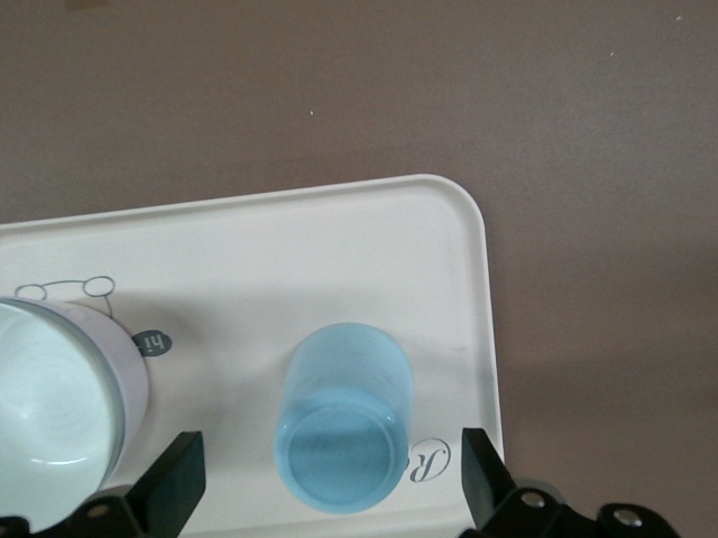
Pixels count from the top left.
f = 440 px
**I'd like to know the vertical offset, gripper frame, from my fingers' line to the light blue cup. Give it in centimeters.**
Moving 0.7 cm up aligns it.

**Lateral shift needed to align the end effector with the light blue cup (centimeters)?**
Approximately 0.3 cm right.

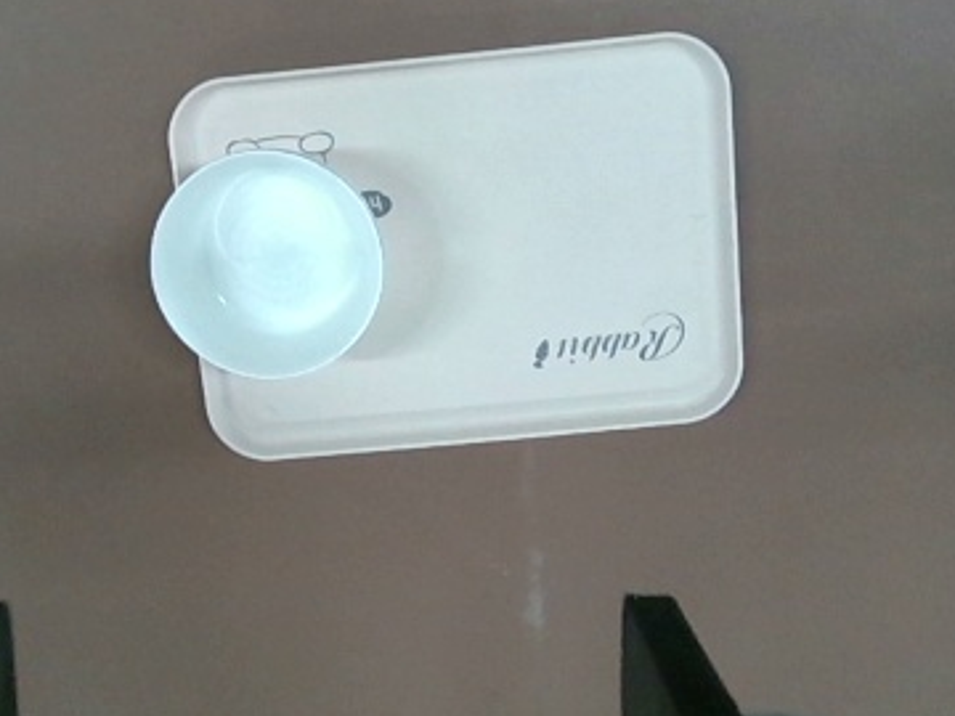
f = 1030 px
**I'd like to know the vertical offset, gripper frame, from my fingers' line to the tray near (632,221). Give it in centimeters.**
Moving 3.0 cm up aligns it.

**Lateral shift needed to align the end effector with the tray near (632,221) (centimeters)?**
Approximately 14.6 cm right.

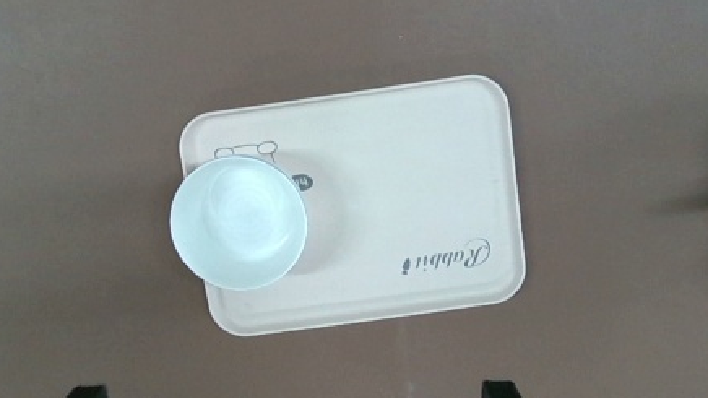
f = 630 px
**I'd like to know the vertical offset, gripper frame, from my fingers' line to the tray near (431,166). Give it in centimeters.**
Moving 1.5 cm up aligns it.

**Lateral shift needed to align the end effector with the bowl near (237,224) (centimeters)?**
Approximately 8.4 cm left.

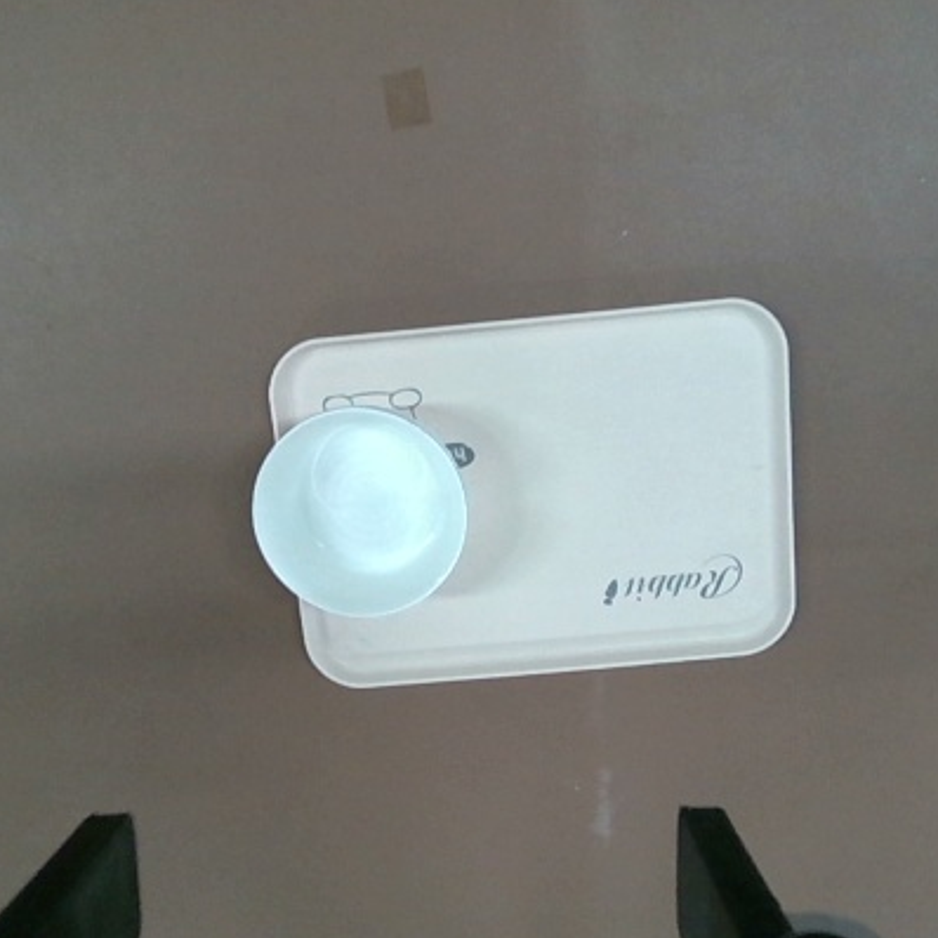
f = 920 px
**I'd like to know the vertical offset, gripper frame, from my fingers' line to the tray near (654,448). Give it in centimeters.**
Moving 4.8 cm up aligns it.

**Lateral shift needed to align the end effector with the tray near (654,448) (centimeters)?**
Approximately 12.1 cm right.

